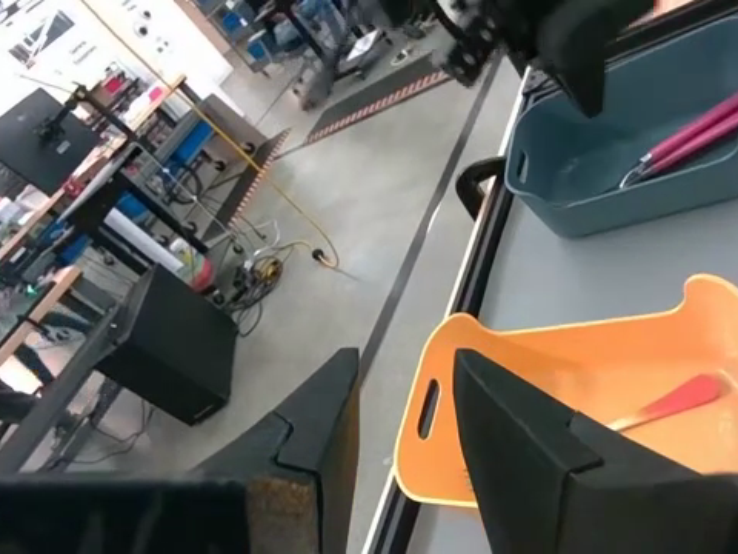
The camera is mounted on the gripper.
The camera sees the surface at (266, 93) at a depth of 5.4 m.
Looking at the surface at (368, 374) and the surface at (177, 311), what sits nearer the lens is the surface at (368, 374).
From where the picture was taken, the surface at (228, 203) is about 4.1 m away.
The Euclidean distance from the surface at (228, 203) to the surface at (266, 93) measures 1.9 m.
In this image, the depth of the surface at (525, 210) is roughly 0.5 m.
The surface at (422, 443) and the surface at (368, 374) are 1.5 m apart.
